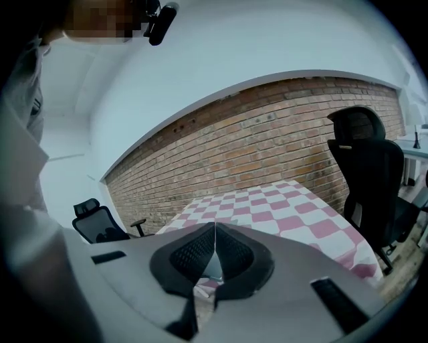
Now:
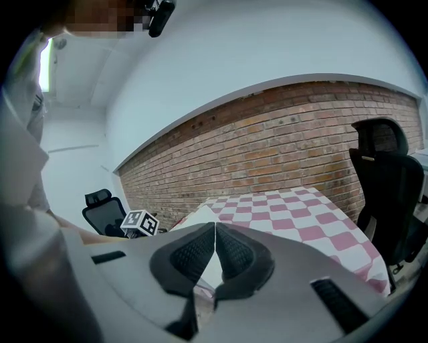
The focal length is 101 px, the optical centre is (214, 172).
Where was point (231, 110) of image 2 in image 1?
[209, 112]
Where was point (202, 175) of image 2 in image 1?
[186, 177]
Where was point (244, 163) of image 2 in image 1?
[225, 162]
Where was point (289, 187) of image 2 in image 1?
[271, 182]
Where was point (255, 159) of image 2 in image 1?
[236, 158]
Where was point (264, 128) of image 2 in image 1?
[242, 127]
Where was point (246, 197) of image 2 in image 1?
[229, 194]
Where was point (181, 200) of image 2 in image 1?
[169, 204]
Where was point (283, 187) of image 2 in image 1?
[265, 183]
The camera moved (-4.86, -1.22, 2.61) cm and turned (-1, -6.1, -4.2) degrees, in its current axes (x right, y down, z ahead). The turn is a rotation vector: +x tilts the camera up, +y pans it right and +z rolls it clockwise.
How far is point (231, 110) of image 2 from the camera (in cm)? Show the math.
In image 1: (209, 112)
Lens distortion: too large to triangulate
Depth by eye ≈ 65.9 cm
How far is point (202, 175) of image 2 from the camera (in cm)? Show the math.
In image 1: (186, 177)
Lens distortion: small
Corrected for the turn = (186, 177) rotated by (1, 6.1, 4.2) degrees = (197, 174)
Parallax in x = 197 - 202 = -5 px, too small to triangulate
Depth by eye ≈ 86.7 cm
